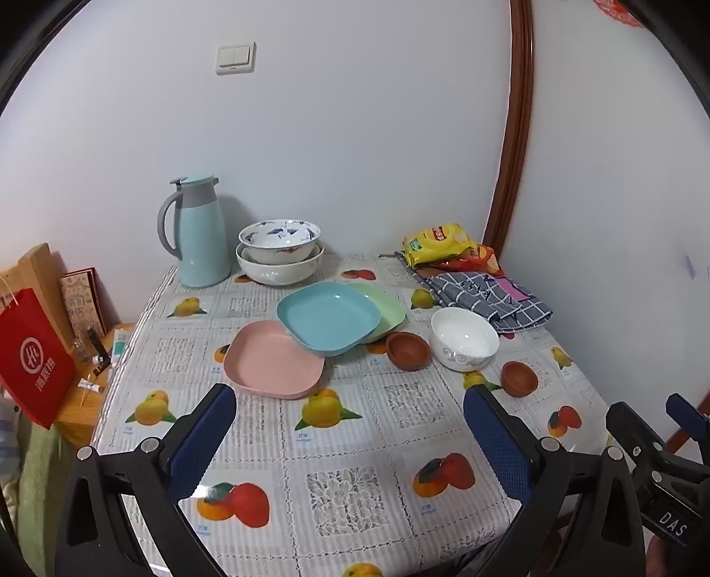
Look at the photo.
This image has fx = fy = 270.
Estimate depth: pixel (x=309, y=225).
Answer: 0.615 m
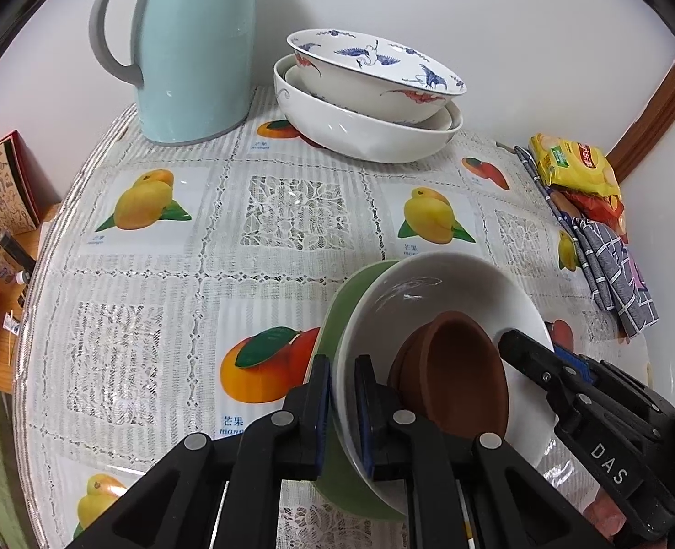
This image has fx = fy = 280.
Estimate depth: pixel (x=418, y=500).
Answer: 0.045 m
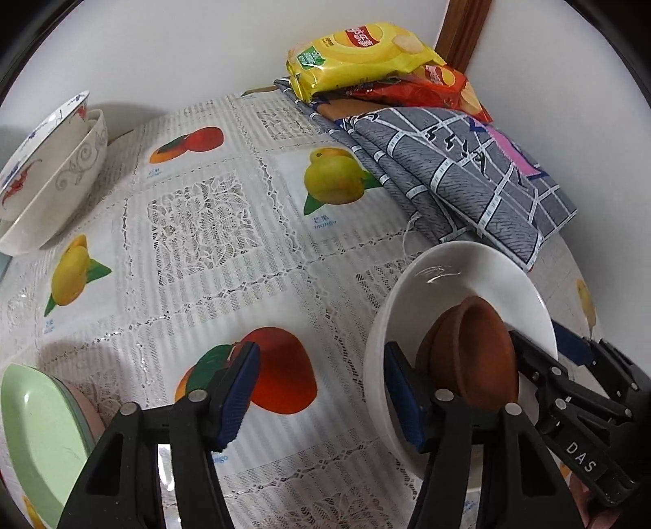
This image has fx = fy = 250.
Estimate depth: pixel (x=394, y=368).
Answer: 0.088 m
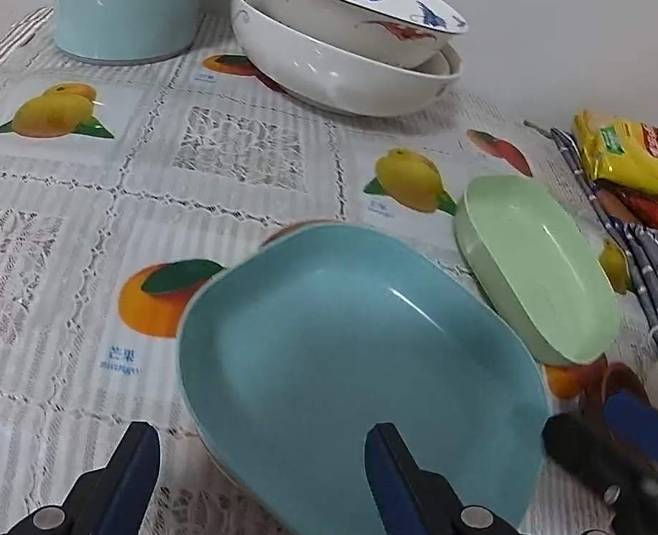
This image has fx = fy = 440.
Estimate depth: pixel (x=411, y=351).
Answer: 0.183 m
